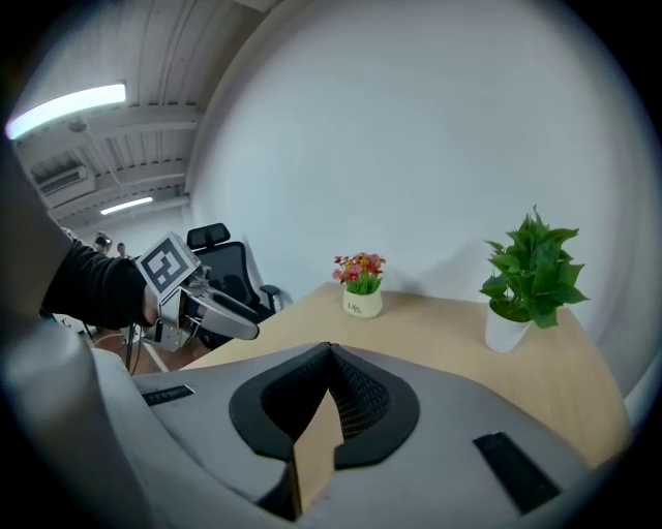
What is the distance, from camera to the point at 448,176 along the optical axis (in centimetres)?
42.8

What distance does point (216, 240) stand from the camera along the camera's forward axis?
1353 mm

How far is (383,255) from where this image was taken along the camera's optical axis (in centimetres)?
70.2

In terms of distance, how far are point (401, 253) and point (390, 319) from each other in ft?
0.944

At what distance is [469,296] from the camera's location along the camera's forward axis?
49.5 centimetres

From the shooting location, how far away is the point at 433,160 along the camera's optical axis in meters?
0.440

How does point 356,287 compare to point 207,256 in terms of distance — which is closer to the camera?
point 356,287

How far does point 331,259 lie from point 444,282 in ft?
1.933

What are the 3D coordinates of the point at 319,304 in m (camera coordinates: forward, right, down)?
(0.724, -0.048, 0.191)

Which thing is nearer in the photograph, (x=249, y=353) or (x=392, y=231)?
(x=249, y=353)

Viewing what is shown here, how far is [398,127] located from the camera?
0.463m

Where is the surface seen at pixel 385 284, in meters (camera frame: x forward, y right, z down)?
(0.735, 0.274, 0.101)

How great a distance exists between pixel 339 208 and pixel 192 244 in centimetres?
139.6

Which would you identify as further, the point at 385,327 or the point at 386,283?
the point at 386,283

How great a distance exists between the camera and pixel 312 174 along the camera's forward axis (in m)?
0.790

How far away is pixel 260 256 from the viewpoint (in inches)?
58.40

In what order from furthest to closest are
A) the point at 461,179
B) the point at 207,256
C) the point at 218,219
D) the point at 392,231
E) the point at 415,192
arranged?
the point at 218,219 > the point at 207,256 > the point at 392,231 > the point at 415,192 > the point at 461,179

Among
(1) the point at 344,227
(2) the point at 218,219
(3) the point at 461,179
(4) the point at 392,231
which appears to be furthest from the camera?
(2) the point at 218,219

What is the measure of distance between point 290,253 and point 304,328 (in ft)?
2.277

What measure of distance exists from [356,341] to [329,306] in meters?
0.255

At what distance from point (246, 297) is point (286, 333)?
1137mm

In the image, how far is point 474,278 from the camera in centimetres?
46.8

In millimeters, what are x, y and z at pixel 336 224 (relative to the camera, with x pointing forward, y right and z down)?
(808, 39, -208)
